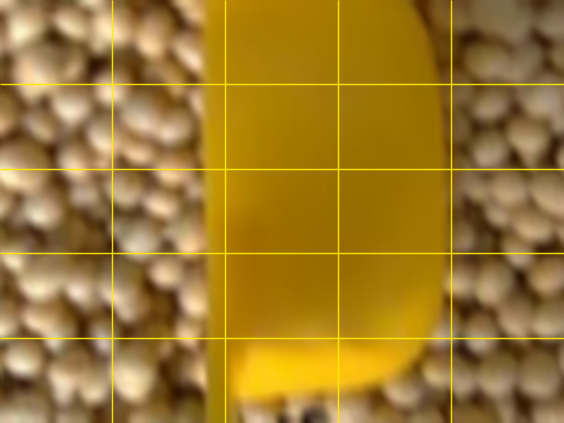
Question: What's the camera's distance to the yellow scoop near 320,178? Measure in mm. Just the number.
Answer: 111

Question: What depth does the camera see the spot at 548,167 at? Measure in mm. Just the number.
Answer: 136

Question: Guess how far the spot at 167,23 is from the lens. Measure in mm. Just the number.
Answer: 121

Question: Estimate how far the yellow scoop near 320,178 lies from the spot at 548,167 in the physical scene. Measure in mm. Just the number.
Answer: 42

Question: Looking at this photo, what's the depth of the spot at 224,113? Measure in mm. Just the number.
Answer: 110

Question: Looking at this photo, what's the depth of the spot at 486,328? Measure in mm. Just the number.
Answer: 142

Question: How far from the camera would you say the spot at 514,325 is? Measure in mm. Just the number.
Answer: 140

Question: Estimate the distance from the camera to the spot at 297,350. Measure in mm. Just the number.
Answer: 114

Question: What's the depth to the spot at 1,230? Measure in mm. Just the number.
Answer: 126

